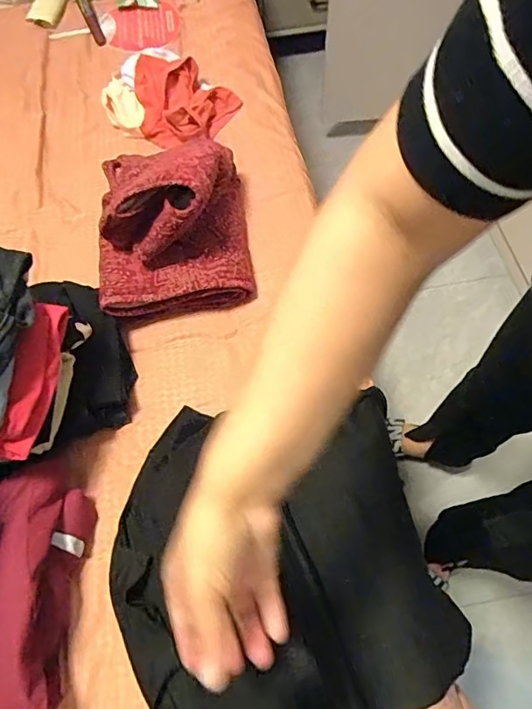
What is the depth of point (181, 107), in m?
1.00
